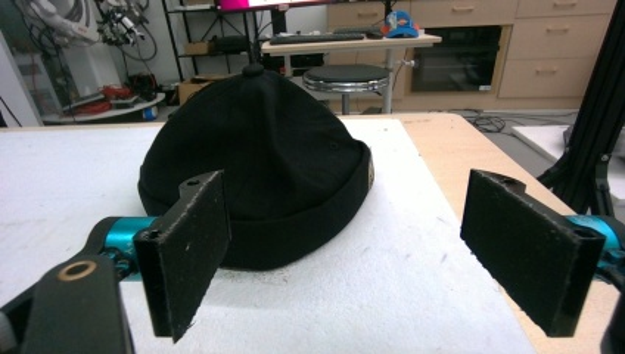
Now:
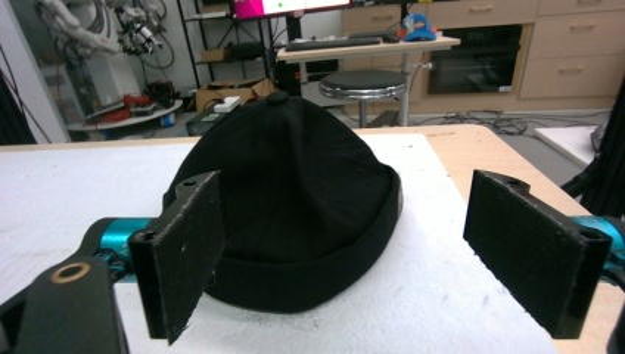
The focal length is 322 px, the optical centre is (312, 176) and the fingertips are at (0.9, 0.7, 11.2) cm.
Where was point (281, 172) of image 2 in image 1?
[255, 139]
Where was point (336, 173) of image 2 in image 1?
[310, 145]
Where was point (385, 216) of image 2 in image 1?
[354, 183]
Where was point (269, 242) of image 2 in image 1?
[241, 202]
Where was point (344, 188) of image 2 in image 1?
[316, 158]
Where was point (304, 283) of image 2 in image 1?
[274, 240]
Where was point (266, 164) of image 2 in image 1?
[240, 131]
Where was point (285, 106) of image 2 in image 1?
[260, 78]
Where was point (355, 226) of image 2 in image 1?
[325, 189]
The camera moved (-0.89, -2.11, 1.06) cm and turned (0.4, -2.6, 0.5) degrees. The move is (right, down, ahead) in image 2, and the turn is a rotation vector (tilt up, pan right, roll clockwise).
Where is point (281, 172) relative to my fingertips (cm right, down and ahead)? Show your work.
Match in image 1: (255, 139)
Lens distortion: small
Corrected for the turn = (255, 139) rotated by (-0.4, 2.6, -0.5) degrees = (270, 142)
Shift in y = 142 - 172 = -30 px
Pixels from centre = 142 - 176 = -34 px
Depth = (focal length · move down - pixels from centre · move ahead) / shift = (322 · (-2.11) - (-34) · 1.06) / (-30) = (-679.42 - (-36.04)) / (-30) = -643.38 / (-30) = 21.4 cm
Right of the camera = (x - centre x) · depth / focal length = (281 - 312) · 21.4 / 322 = -2.1 cm
Down from the camera = (y - centre y) · depth / focal length = (172 - 176) · 21.4 / 322 = -0.3 cm
Offset = (right, down, depth) - fingertips = (-2.1, -0.3, 21.4) - (0.9, 0.7, 11.2) = (-3.0, -1.0, 10.2) cm
Would the fingertips close on that exact spot? no
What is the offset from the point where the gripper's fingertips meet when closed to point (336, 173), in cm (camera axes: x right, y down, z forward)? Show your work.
Match in image 1: (310, 145)
Lens distortion: small
Corrected for the turn = (310, 145) rotated by (-0.4, 2.6, -0.5) degrees = (324, 147)
Shift in y = 147 - 173 = -26 px
Pixels from centre = 147 - 176 = -29 px
Depth = (focal length · move down - pixels from centre · move ahead) / shift = (322 · (-2.11) - (-29) · 1.06) / (-26) = (-679.42 - (-30.74)) / (-26) = -648.68 / (-26) = 24.9 cm
Right of the camera = (x - centre x) · depth / focal length = (336 - 312) · 24.9 / 322 = 1.9 cm
Down from the camera = (y - centre y) · depth / focal length = (173 - 176) · 24.9 / 322 = -0.2 cm
Offset = (right, down, depth) - fingertips = (1.9, -0.2, 24.9) - (0.9, 0.7, 11.2) = (1.0, -0.9, 13.7) cm
Would the fingertips close on that exact spot? no
